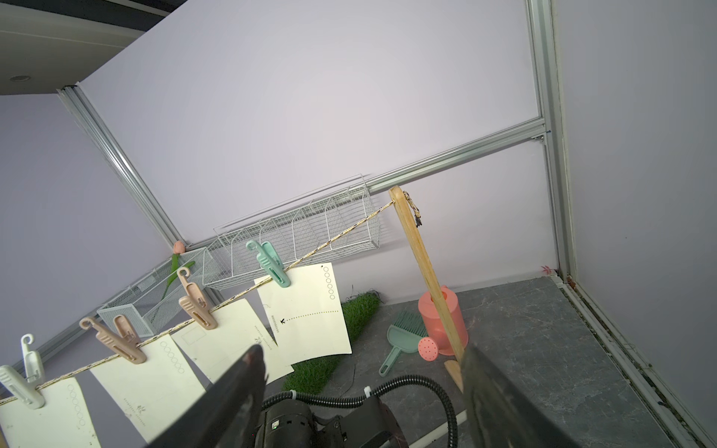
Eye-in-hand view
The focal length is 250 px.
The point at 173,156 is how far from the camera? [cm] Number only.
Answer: 80.1
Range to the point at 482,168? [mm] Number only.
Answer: 622
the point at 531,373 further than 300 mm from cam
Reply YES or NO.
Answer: YES
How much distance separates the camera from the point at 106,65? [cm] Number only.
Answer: 72.8
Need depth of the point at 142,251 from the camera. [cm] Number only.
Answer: 83.2
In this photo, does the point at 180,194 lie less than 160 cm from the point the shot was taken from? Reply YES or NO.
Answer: YES
